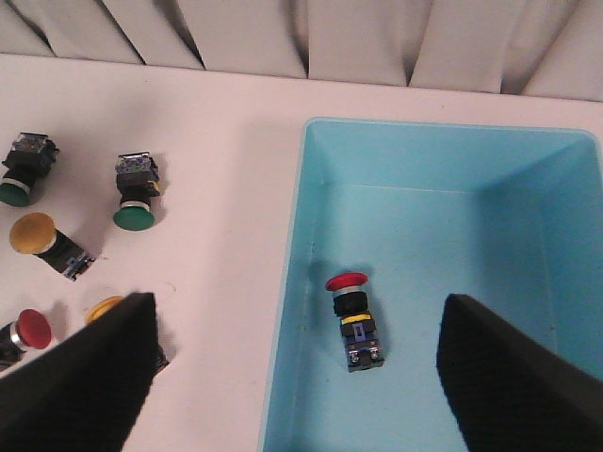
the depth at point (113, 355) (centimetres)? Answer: 8.4cm
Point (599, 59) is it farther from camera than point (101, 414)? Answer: yes
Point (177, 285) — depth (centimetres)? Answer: 45.8cm
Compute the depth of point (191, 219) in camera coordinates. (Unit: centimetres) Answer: 48.7cm
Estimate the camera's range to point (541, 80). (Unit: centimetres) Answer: 49.6cm
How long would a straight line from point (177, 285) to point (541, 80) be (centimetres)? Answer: 43.3cm
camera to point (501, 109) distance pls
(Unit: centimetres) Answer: 51.6cm
